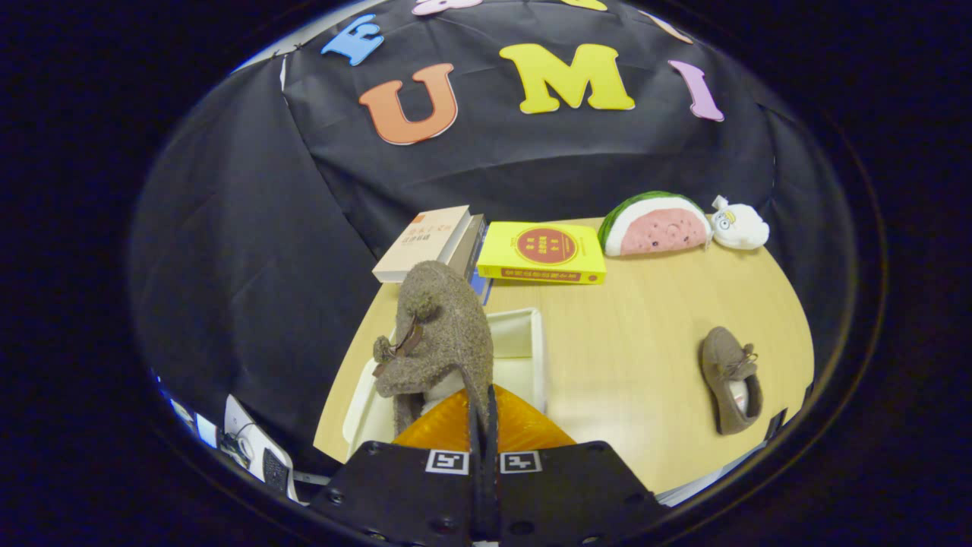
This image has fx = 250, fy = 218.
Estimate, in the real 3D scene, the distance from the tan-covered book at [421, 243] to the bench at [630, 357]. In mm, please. 506 millimeters
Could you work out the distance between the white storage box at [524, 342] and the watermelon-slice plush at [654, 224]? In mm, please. 415 millimeters
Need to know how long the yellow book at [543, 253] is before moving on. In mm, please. 266 millimeters
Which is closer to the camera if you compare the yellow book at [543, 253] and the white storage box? The white storage box
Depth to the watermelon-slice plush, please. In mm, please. 443 millimeters
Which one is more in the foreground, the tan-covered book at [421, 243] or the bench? The bench
